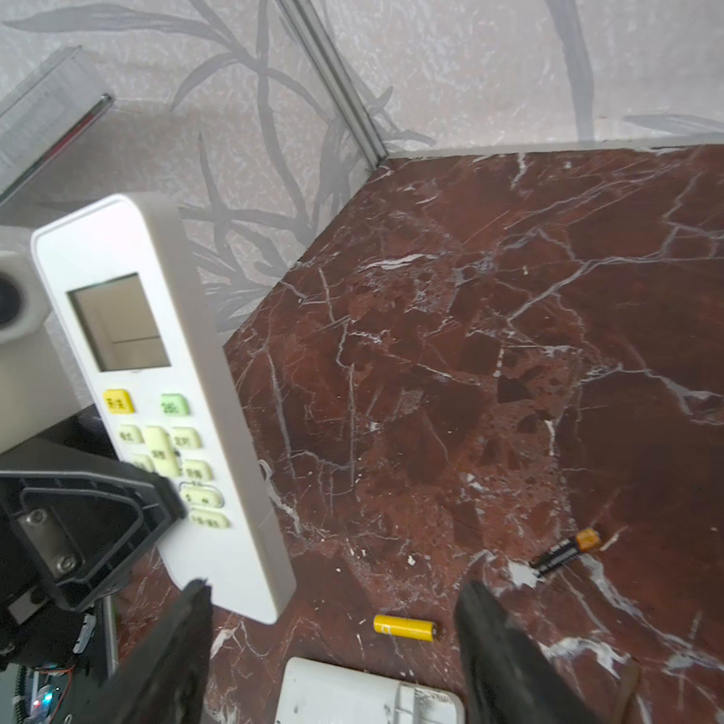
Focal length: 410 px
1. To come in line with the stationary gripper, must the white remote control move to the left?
No.
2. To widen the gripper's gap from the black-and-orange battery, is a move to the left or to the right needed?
left
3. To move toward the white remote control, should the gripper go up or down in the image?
up
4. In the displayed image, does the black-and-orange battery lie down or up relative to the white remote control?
down
